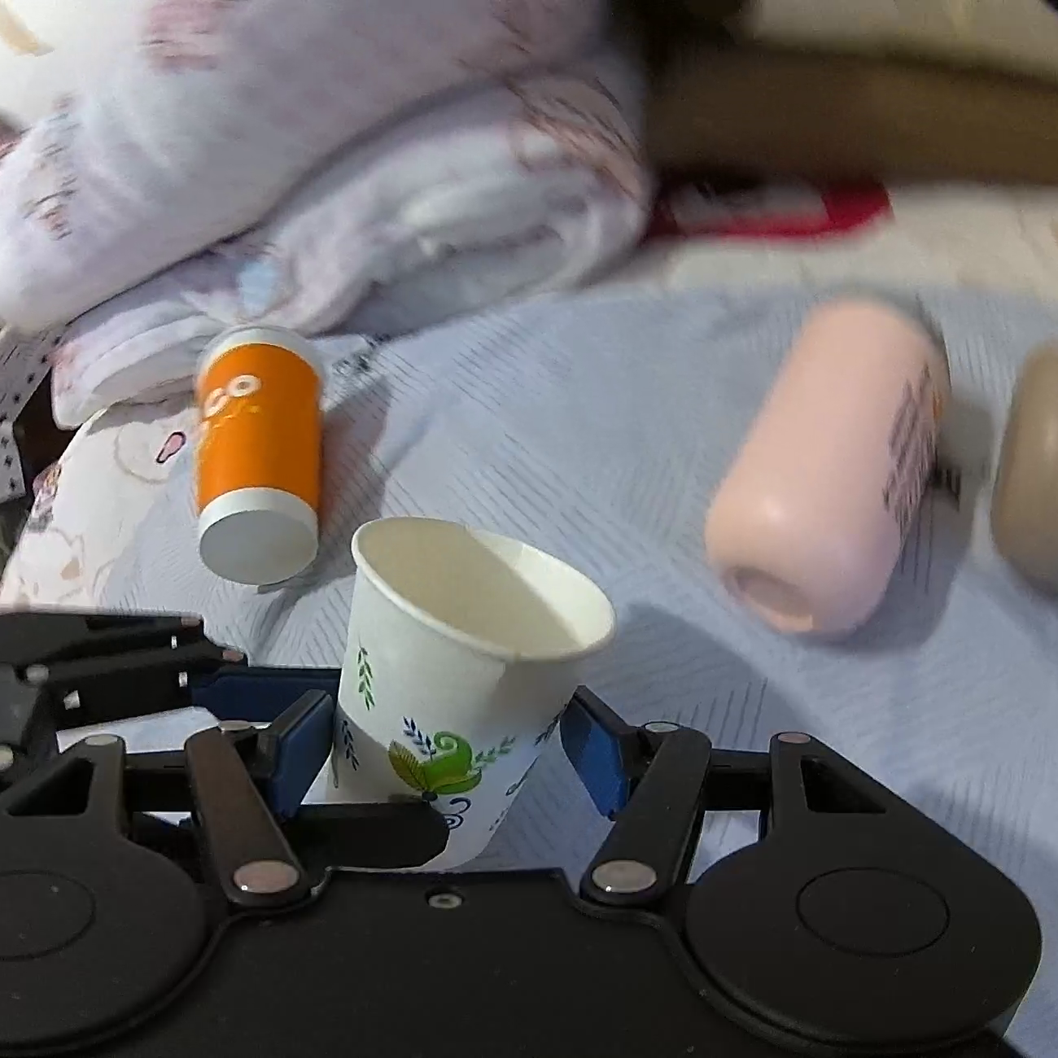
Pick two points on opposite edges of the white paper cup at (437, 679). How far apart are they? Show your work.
Real size: about 4.7 cm
Edges: (349, 626), (544, 743)
Size in the image = sqrt((544 - 349)^2 + (743 - 626)^2) = 227 px
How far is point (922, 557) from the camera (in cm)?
15.7
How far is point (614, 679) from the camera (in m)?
0.196
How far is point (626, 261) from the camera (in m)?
0.329
